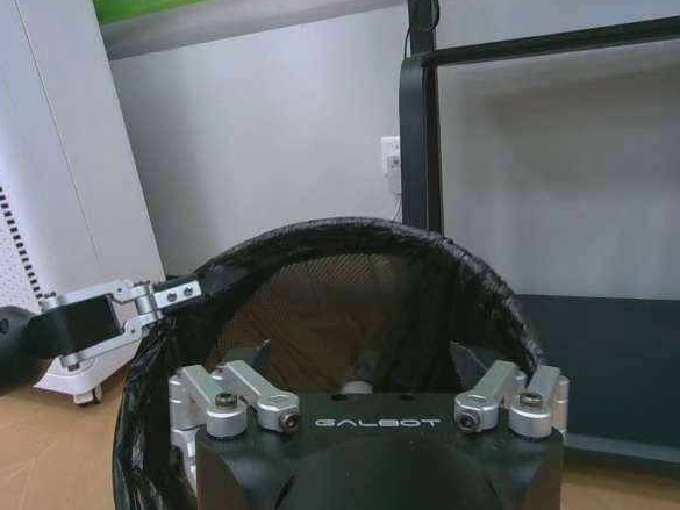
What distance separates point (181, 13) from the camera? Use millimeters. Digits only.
1070
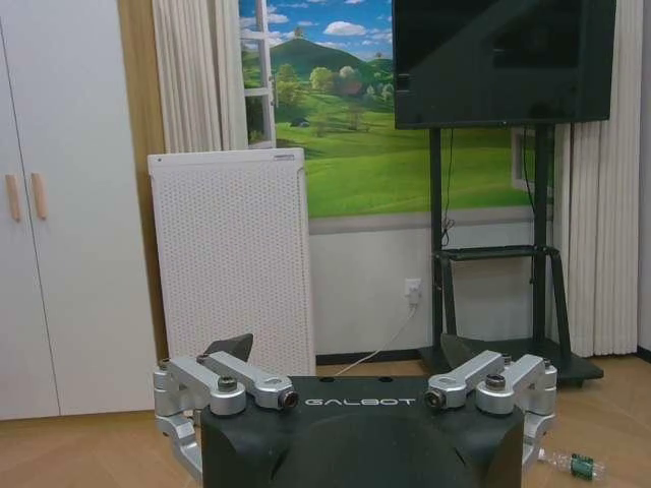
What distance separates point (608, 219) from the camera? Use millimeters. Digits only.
1900
